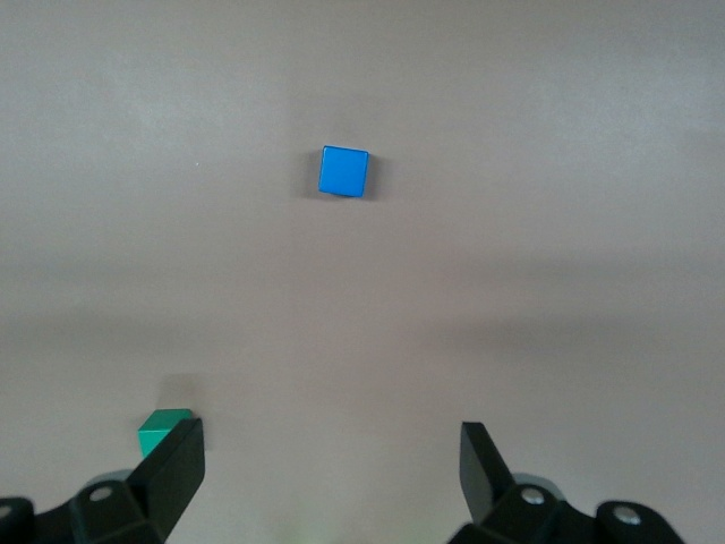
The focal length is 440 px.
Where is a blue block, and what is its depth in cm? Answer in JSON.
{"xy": [343, 170], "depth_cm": 47.8}
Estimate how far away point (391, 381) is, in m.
0.592
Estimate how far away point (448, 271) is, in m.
0.555
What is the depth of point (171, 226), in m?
0.540
